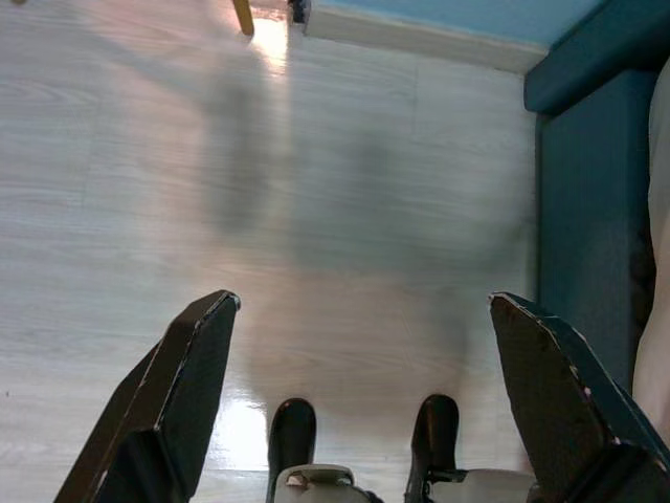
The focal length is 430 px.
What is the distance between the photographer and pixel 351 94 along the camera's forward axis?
2.474 ft

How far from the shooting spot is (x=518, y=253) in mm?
776

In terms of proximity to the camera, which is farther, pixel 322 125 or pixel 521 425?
pixel 322 125

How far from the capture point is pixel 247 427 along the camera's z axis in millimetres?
641

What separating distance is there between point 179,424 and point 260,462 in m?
0.63

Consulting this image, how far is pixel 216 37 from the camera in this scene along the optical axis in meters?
0.73

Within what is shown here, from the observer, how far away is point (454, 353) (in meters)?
0.71

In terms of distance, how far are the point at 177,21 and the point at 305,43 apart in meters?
0.22

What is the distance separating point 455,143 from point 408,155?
9.5 cm

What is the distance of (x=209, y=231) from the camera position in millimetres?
682

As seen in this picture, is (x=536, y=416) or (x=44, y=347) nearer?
(x=536, y=416)

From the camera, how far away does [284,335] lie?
0.67 meters

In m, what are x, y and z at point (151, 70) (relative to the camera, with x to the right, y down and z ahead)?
(-0.312, -0.303, 0.707)

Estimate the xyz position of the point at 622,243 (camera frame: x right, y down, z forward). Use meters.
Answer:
(0.358, -0.014, 0.545)

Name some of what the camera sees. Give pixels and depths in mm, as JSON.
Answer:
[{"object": "pale wood floor", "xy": [209, 158], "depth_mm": 701}]

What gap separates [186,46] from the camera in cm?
72.3

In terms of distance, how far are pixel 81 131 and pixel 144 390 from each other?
739 mm

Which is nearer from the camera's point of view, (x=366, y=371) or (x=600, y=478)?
(x=600, y=478)
